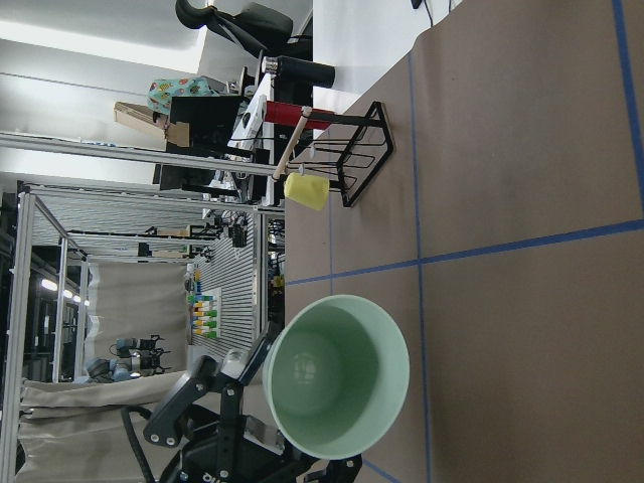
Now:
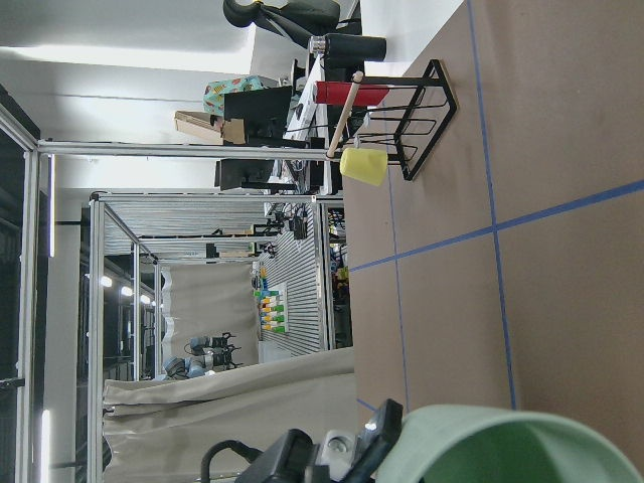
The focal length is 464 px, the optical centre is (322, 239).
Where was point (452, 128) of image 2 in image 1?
[388, 166]
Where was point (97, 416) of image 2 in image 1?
[13, 418]
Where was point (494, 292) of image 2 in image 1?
[415, 318]
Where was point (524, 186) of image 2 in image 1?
[445, 228]
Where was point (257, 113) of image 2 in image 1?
[203, 119]
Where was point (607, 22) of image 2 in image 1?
[518, 102]
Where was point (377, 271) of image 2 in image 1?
[313, 287]
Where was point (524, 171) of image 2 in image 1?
[446, 215]
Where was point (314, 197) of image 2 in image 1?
[255, 207]
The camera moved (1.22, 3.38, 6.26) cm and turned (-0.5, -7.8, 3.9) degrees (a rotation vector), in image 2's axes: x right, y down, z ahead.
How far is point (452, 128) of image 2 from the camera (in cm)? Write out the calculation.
Same point in image 1: (388, 166)
Lens distortion: small
Without the rotation = (388, 166) rotated by (0.5, 7.8, -3.9) degrees = (449, 153)
Shift in y = 153 - 128 = 25 px
Pixels from centre = 153 - 239 = -86 px
Depth = (focal length · move down - pixels from centre · move ahead) / shift = (464 · 3.38 - (-86) · 6.26) / 25 = (1568.32 - (-538.36)) / 25 = 2106.68 / 25 = 84.3 cm
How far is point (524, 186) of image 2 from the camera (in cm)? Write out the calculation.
Same point in image 1: (445, 228)
Lens distortion: small
Without the rotation = (445, 228) rotated by (0.5, 7.8, -3.9) degrees = (514, 212)
Shift in y = 212 - 186 = 26 px
Pixels from centre = 212 - 239 = -27 px
Depth = (focal length · move down - pixels from centre · move ahead) / shift = (464 · 3.38 - (-27) · 6.26) / 26 = (1568.32 - (-169.02)) / 26 = 1737.34 / 26 = 66.8 cm
